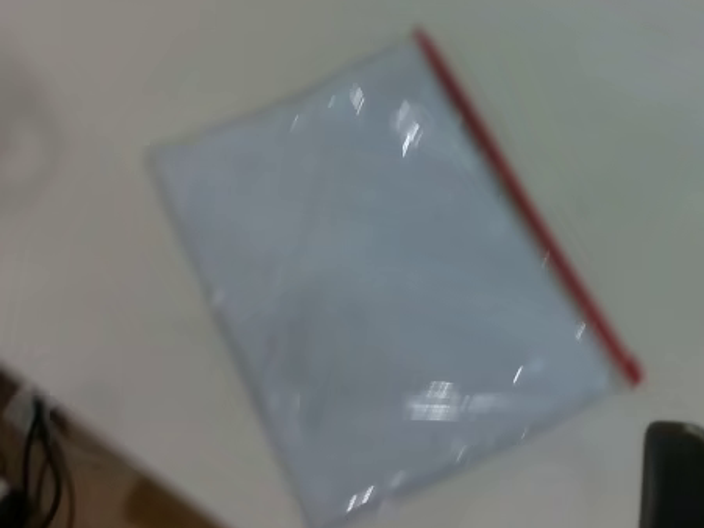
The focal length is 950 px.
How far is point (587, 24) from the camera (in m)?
0.771
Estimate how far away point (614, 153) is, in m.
0.714
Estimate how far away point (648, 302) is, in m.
0.658
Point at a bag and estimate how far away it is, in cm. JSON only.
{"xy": [373, 285], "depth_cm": 65.8}
